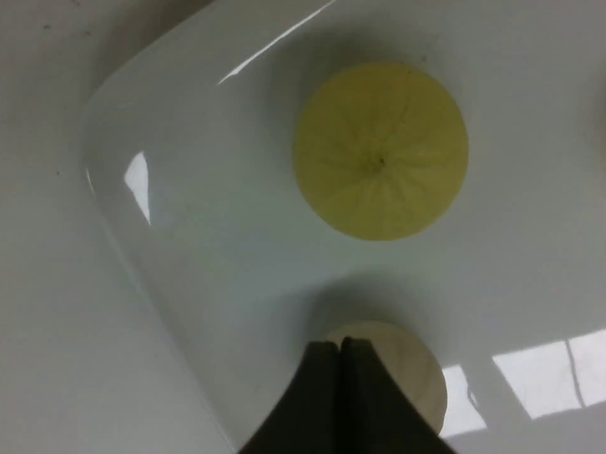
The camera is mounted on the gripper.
**Question:** Is the spot at [97, 332] in front of the spot at [603, 59], as seen from the camera?
**Answer:** no

**Question:** Is the spot at [46, 363] in front of the whiter bun at [413, 372], as seen from the camera?
**Answer:** no

**Question:** How much is the distance from the whiter bun at [413, 372] to the spot at [46, 363]? Round it.
**Answer:** It comes to 0.14 m.

**Question:** How far does the camera sit from the spot at [489, 324]? Round it.
**Answer:** The camera is 0.22 m from the spot at [489, 324].

**Question:** If I'm looking through this camera, how far away is the spot at [470, 395]? Round it.
**Answer:** The camera is 0.22 m from the spot at [470, 395].

**Question:** distance camera the spot at [433, 314]
Round it.
**Answer:** Estimated at 0.22 m.

